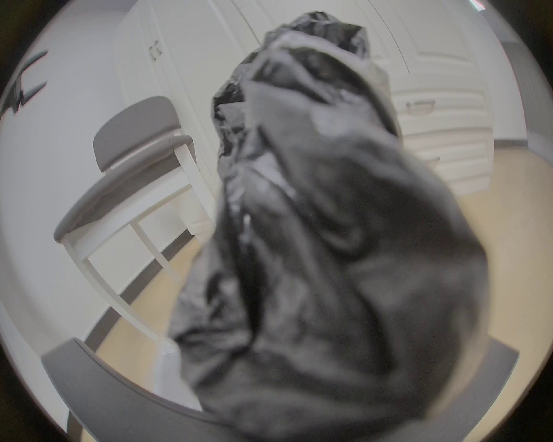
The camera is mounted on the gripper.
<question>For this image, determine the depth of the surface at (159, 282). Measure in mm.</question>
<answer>687 millimetres</answer>
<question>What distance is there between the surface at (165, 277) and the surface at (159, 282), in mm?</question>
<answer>51 millimetres</answer>
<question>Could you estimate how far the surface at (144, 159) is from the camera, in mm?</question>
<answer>185 millimetres</answer>
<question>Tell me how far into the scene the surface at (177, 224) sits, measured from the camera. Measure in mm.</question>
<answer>995 millimetres</answer>
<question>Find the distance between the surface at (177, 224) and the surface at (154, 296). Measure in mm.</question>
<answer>562 millimetres</answer>
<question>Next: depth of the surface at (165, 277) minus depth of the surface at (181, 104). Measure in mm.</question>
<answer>261 millimetres</answer>
